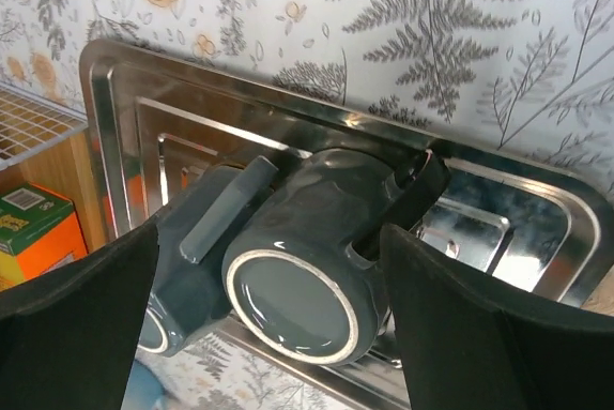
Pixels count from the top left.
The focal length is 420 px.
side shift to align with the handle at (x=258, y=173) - Left: 0.7 centimeters
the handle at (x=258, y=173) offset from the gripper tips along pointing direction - 7.7 centimeters
